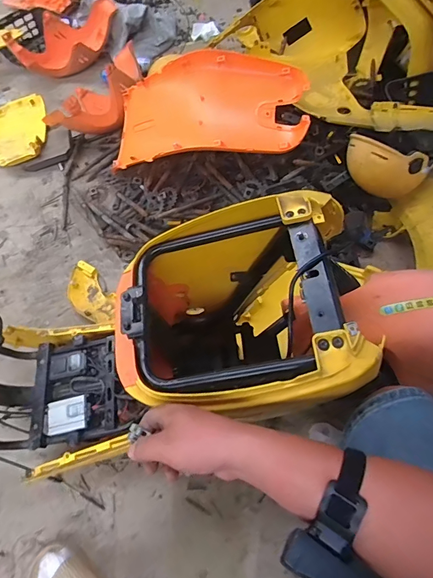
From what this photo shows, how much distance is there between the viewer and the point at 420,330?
0.675m

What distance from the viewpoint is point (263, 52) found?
1.302 m

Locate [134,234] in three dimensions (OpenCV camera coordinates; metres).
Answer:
(-0.246, -0.169, 1.187)

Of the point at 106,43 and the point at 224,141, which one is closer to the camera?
the point at 224,141

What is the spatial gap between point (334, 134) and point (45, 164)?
0.986 metres

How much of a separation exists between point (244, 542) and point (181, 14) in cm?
208.0

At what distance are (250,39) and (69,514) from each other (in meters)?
1.786

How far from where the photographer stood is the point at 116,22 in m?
1.560

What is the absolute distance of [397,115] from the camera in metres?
1.069

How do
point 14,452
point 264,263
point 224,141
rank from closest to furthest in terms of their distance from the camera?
point 264,263 → point 14,452 → point 224,141

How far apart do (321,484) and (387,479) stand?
62 mm

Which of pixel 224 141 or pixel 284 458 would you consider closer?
pixel 284 458

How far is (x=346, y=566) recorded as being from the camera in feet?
1.239

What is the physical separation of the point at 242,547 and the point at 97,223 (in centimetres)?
91.6

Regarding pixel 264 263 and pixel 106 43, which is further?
pixel 106 43

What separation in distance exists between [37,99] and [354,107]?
1.136 metres

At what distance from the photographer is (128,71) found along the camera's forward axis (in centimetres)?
145.6

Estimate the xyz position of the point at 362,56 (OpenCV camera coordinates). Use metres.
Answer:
(0.519, -0.831, 1.353)

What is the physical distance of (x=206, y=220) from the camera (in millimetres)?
582

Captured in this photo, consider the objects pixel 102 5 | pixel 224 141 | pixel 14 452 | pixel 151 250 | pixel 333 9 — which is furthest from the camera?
pixel 102 5

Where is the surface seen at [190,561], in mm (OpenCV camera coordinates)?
(-52, 540, 859)

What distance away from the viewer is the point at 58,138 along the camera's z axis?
136.8cm

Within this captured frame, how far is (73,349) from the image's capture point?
96.7cm
